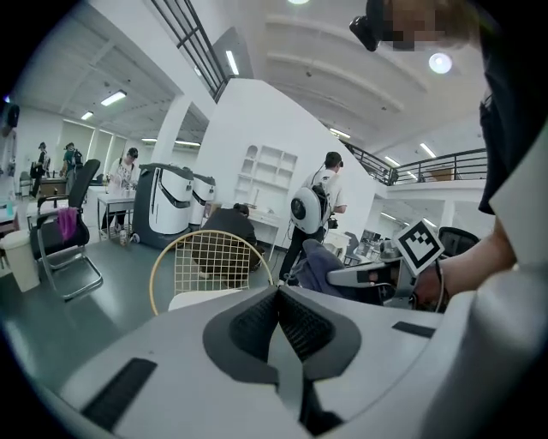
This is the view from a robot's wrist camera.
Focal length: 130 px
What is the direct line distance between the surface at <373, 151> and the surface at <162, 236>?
8.26 meters
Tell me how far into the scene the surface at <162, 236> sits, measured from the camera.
1.30 meters
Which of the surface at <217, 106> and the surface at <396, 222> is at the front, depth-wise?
the surface at <217, 106>
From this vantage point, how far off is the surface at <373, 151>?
5.15 meters
